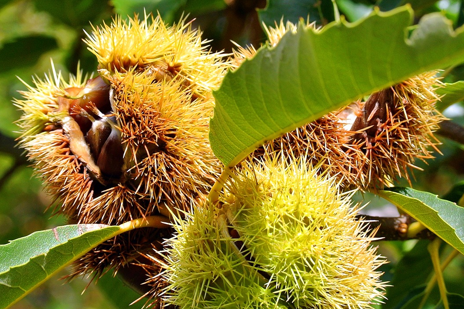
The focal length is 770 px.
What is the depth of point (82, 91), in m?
0.29
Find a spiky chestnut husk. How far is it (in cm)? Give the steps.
Location: (272, 263)
Edges: (156, 288), (373, 239)
Apparent size = √((373 - 156)² + (288 - 239)²) = 222 px
Real size ≈ 7.6 cm
Depth = focal length × real size / apparent size = 770 × 7.6 / 222 = 26.4 cm
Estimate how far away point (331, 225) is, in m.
0.26
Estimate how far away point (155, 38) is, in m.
0.29
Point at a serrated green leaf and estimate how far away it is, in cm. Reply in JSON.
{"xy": [330, 73], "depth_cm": 22.5}
